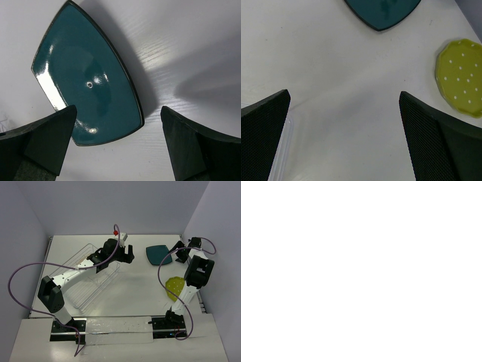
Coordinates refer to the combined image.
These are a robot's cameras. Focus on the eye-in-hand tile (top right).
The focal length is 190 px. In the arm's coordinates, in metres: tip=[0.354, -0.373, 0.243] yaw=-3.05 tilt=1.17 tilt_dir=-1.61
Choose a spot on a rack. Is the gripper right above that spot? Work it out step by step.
Rack: at (285, 148)
Where the gripper would land: (312, 111)
Error right in the picture ≈ -0.043 m
Error up in the picture ≈ -0.065 m
Picture right, in the arm's axes = (cos(yaw), sin(yaw)) = (cos(-3.05), sin(-3.05)) = (-0.996, -0.091)
Picture up, in the arm's axes = (-sin(yaw), cos(yaw)) = (0.091, -0.996)
Move = error right × picture right + error up × picture up = -0.043 × (-0.996, -0.091) + (-0.065) × (0.091, -0.996) = (0.037, 0.069) m
Goal = tip + move = (0.354, -0.373) + (0.037, 0.069) = (0.391, -0.304) m
Distance to move = √(0.037² + 0.069²) = 0.078 m
Lined up (within 0.02 m)? 0.078 ≥ 0.02, so no
